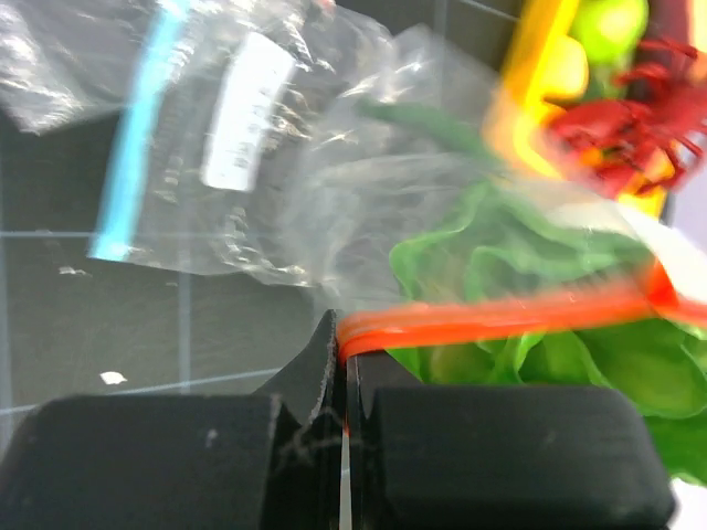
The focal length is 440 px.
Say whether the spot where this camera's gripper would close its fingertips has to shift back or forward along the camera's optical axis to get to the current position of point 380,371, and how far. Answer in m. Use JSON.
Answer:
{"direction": "back", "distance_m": 0.058}

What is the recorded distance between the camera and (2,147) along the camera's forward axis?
0.800 feet

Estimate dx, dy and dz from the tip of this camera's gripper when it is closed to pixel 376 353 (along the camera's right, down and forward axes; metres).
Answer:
(0.008, 0.002, -0.047)

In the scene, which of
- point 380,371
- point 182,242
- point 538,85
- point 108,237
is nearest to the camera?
point 380,371

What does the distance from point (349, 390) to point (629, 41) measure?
1.572 ft

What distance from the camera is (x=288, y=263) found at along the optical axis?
1.101 feet

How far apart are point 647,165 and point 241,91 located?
0.371 meters

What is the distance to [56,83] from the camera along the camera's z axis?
24.6 cm

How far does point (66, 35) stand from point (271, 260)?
7.11 inches

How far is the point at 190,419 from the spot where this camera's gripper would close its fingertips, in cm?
11.7

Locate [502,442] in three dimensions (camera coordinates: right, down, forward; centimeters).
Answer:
(1.1, 1.3, 3.2)

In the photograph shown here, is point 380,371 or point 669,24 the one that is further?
point 669,24

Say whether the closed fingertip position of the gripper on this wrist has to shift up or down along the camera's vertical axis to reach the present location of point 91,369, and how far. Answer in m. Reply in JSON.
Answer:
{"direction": "down", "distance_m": 0.049}

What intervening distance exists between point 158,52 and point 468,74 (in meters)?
0.271

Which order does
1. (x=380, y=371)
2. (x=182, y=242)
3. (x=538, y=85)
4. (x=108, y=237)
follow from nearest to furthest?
(x=380, y=371), (x=108, y=237), (x=182, y=242), (x=538, y=85)

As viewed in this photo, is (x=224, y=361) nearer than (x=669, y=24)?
Yes

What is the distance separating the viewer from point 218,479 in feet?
0.098

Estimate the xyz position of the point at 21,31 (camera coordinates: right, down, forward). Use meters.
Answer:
(-0.174, -0.123, 0.224)

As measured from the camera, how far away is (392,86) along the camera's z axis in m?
0.358

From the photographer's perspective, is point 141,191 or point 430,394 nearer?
point 430,394

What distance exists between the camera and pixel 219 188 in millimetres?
299

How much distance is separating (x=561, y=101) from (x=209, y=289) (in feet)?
1.147

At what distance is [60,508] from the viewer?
0.095 feet

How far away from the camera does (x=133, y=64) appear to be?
0.823 feet

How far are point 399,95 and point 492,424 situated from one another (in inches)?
14.41

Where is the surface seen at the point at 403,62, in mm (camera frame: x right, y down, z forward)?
(41, -173, 364)

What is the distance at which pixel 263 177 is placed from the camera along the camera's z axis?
0.314 metres
